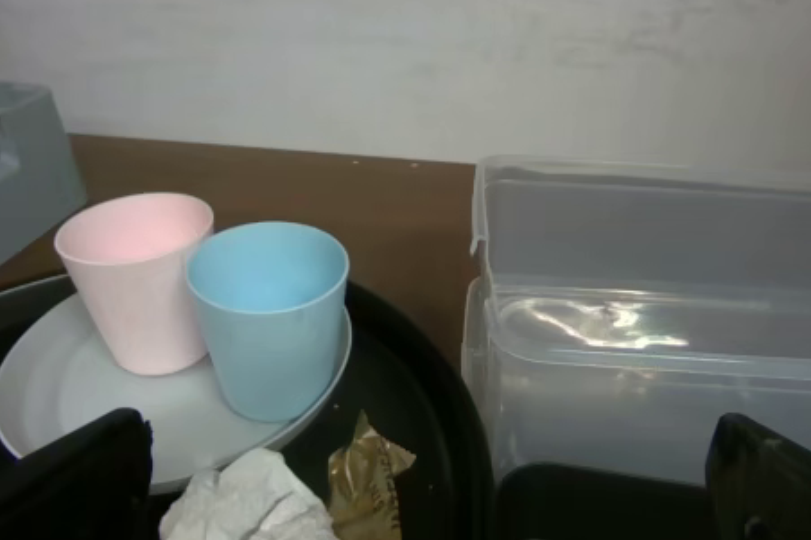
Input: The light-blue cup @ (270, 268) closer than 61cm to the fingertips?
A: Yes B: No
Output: A
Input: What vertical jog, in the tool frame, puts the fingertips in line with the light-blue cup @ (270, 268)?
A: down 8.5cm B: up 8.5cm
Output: A
